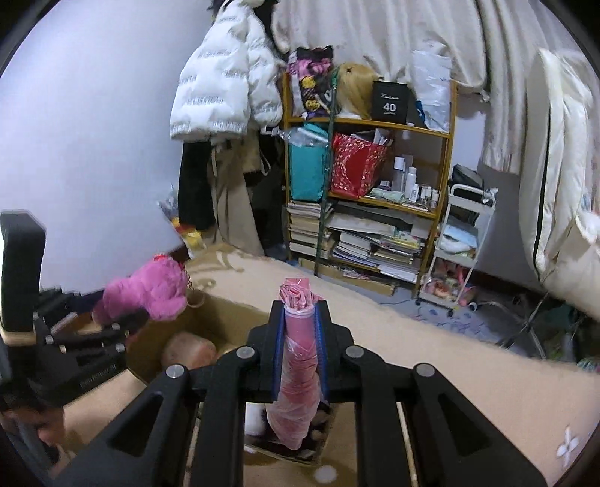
[INFO] farther from camera (the surface at (130, 257) vs the surface at (432, 230)): The surface at (130, 257).
[INFO] closer one (the surface at (151, 249), the surface at (257, 439)): The surface at (257, 439).
[INFO] depth separation the surface at (422, 220) to the surface at (156, 190): 14 cm.
[INFO] viewer distance to the surface at (279, 164): 113 cm.
[INFO] the surface at (257, 439) to the surface at (279, 164) dist: 115 cm.
